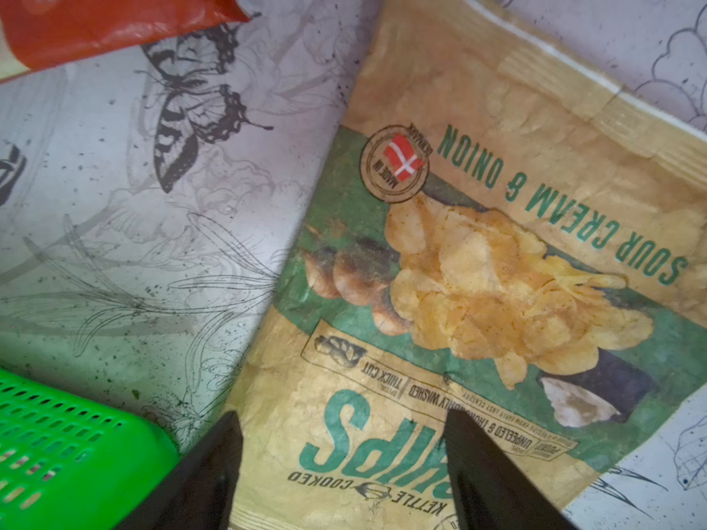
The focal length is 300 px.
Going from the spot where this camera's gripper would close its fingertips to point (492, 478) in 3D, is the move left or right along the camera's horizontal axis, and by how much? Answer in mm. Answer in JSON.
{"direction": "right", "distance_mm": 34}

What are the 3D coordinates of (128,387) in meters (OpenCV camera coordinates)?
(-0.144, 0.073, 0.187)

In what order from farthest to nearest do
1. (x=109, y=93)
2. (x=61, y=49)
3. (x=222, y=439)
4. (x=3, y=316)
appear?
(x=3, y=316) → (x=109, y=93) → (x=61, y=49) → (x=222, y=439)

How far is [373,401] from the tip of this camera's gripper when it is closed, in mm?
63

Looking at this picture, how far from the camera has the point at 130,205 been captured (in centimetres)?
15.7

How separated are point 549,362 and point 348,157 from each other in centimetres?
13.6

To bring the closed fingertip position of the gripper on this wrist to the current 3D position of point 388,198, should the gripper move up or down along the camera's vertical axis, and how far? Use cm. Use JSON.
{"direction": "up", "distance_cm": 7.7}

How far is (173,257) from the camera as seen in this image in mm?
164

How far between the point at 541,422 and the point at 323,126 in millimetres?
181

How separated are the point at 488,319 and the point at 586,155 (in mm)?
77

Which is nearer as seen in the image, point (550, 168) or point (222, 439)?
point (222, 439)

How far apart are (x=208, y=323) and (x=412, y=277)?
0.396ft

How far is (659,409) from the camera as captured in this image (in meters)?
0.161

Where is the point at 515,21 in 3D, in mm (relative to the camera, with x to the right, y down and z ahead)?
(65, -91, 120)

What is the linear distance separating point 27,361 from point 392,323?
233 millimetres

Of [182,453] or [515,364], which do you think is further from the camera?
[182,453]

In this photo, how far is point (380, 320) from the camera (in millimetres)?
148

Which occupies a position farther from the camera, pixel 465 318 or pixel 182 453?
pixel 182 453

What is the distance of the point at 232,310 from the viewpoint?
171mm

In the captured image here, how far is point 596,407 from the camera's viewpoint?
0.519 ft

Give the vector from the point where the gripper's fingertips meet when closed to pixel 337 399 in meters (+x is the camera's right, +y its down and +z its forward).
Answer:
(-0.006, 0.016, 0.059)

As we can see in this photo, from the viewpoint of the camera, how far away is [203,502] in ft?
0.239

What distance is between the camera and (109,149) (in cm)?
15.0

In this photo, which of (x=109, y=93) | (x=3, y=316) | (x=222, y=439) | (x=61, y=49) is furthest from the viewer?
(x=3, y=316)

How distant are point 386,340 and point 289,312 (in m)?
0.050

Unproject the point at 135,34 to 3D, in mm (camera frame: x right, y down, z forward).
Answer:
(-90, -89, 118)

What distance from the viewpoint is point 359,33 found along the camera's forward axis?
0.134 meters
